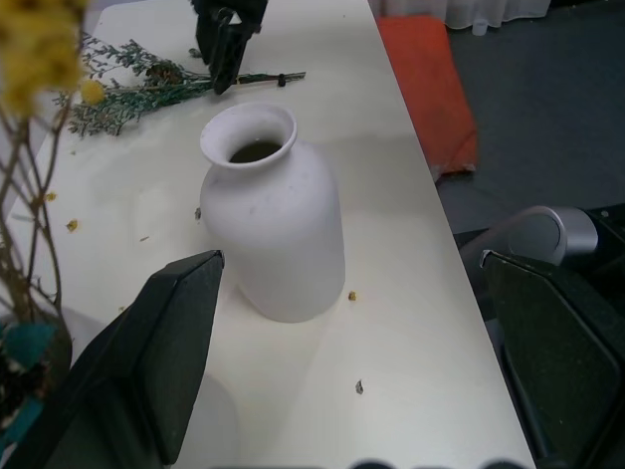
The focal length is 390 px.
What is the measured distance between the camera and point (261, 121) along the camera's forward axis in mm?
200

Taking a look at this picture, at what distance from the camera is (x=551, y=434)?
0.076 m

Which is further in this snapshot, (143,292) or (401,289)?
(401,289)

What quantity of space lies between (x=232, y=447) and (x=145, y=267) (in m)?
0.158

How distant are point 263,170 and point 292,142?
1.9 cm

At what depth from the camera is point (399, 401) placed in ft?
0.764

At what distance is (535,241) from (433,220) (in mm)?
169

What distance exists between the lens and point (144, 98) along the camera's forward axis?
0.423 m

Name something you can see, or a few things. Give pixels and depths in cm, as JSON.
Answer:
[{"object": "short vase", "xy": [275, 223], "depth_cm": 19.1}]

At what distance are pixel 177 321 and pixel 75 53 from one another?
3.82 inches

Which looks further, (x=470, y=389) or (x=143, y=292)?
(x=470, y=389)

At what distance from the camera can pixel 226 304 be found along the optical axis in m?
0.286

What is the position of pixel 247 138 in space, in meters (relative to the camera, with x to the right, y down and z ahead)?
(-0.034, -0.049, 0.204)

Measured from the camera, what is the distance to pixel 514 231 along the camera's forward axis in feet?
1.407

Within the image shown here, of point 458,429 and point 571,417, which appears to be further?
point 458,429

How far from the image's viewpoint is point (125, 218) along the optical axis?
0.348 meters

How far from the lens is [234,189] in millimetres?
187

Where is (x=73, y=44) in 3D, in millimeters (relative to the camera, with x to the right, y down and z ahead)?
(-73, -58, 118)
